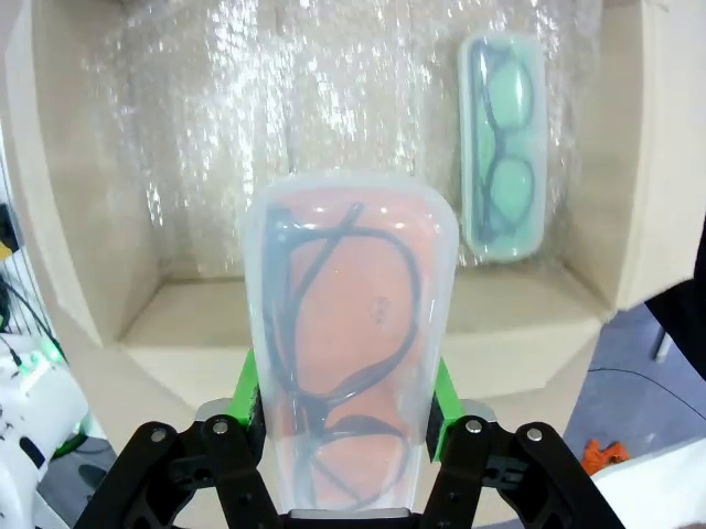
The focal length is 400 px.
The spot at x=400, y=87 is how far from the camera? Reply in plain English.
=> Approximately 255 mm.
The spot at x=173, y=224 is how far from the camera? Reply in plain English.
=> Approximately 297 mm.
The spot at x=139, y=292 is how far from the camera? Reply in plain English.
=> Approximately 279 mm.
